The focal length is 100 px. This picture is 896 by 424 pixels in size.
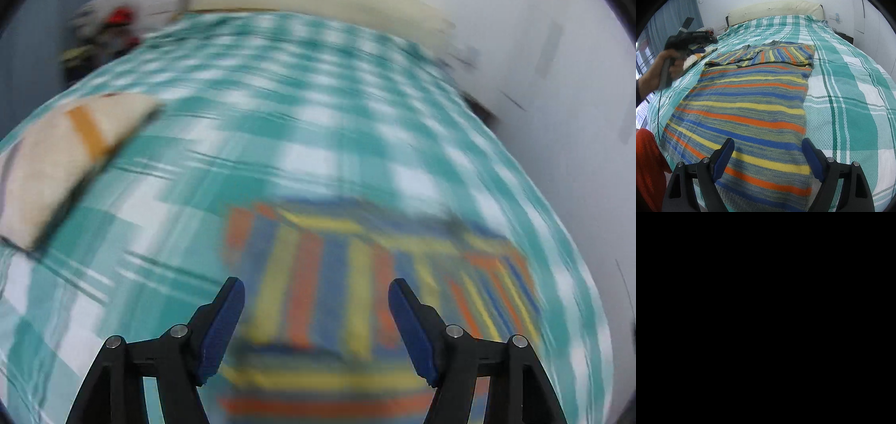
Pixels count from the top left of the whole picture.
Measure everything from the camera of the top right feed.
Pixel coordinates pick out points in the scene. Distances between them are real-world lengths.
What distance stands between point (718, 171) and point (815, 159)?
0.265 ft

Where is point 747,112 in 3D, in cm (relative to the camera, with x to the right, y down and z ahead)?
(-3.1, 0.0, 15.7)

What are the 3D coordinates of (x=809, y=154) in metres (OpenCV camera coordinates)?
(0.041, 0.040, 0.084)

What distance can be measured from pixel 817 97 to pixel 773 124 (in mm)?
96

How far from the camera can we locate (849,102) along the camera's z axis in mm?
138

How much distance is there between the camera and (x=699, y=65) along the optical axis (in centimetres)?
42.3

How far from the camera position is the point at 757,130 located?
13.4 centimetres

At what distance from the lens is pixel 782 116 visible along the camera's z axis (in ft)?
0.459

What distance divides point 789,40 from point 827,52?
0.222 metres

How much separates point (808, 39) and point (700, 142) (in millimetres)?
649

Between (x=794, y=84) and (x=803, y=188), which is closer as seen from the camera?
(x=803, y=188)

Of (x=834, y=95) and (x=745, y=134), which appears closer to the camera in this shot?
(x=745, y=134)

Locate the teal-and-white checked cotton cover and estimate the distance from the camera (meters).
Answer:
[847,91], 0.155 meters

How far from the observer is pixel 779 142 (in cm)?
11.8

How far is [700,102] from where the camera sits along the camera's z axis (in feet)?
0.681

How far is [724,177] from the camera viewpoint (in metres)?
0.102

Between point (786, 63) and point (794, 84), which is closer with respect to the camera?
point (794, 84)

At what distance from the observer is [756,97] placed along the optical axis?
0.175m
